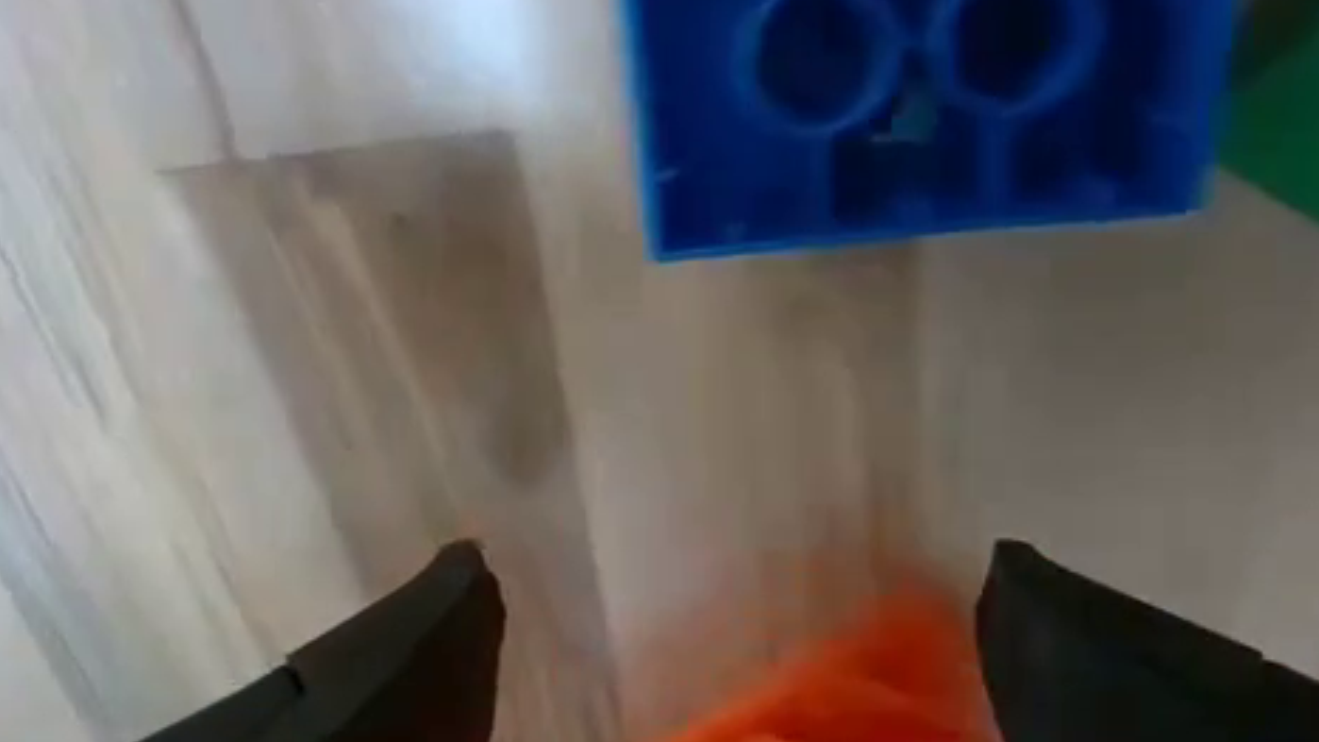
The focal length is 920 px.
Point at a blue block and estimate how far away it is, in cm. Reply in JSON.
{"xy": [946, 72], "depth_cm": 7.4}
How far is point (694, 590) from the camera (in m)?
0.13
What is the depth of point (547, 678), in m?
0.14
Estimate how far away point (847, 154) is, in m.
0.08
